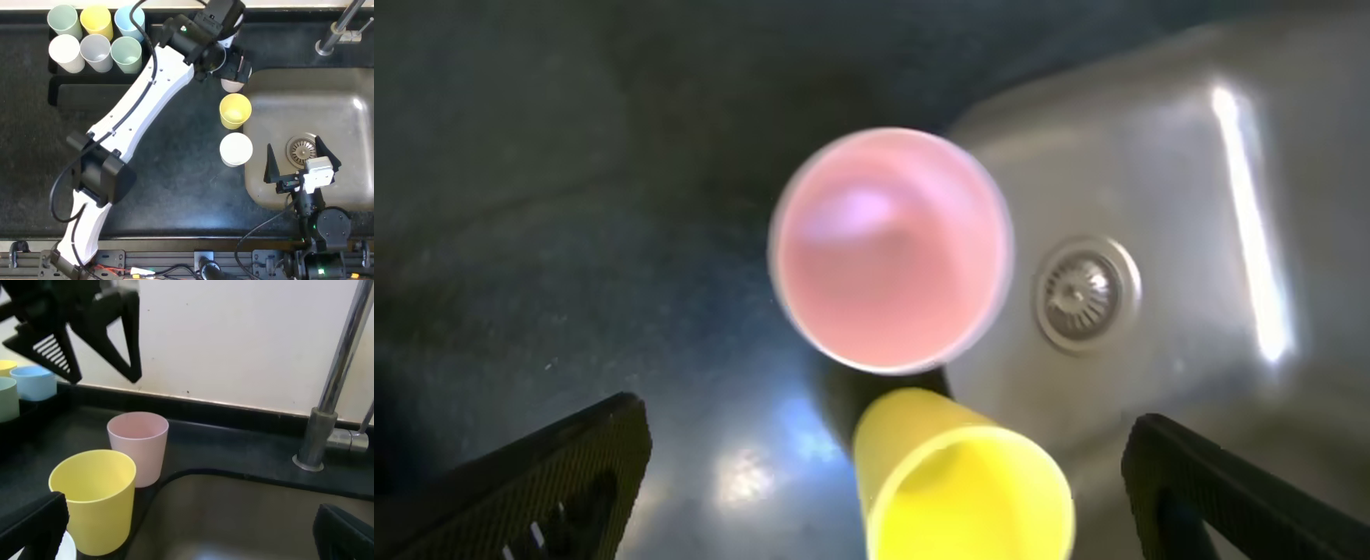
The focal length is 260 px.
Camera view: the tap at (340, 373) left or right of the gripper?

right

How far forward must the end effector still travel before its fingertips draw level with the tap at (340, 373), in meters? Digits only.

0.280

